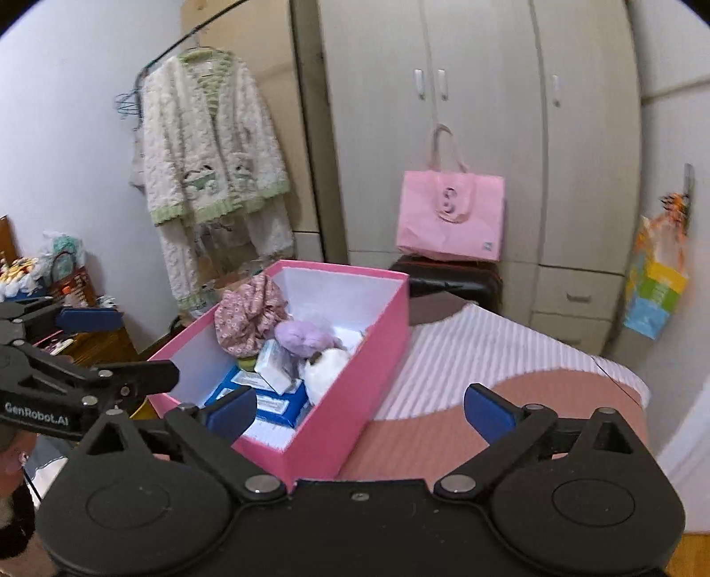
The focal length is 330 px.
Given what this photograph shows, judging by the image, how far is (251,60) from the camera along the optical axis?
3.349ft

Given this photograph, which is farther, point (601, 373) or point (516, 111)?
point (516, 111)

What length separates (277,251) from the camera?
1.39m

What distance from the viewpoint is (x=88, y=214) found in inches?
41.96

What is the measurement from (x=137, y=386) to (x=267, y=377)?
22.4 centimetres

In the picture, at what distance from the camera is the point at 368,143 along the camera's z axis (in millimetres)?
998

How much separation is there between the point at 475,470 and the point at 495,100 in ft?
3.47

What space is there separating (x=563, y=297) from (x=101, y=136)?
6.643 feet

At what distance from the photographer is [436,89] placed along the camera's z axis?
2.707 feet

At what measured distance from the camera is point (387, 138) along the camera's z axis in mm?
966

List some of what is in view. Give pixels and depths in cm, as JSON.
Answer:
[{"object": "pink blanket", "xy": [434, 442], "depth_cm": 32.7}, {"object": "open pink box", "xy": [355, 395], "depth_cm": 30.8}, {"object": "floral pink cloth", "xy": [250, 313], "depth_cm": 38.6}, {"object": "lilac plush", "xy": [306, 335], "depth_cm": 35.8}]

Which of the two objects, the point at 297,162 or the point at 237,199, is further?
the point at 297,162

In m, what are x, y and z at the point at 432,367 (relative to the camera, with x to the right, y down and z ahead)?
(0.097, 0.069, 0.429)

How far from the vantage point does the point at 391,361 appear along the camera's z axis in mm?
398

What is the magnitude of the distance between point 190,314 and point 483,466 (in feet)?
5.41

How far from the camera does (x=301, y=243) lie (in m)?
1.44

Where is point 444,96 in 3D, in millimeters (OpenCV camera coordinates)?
(260, -667, 829)

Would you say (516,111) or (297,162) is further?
(297,162)
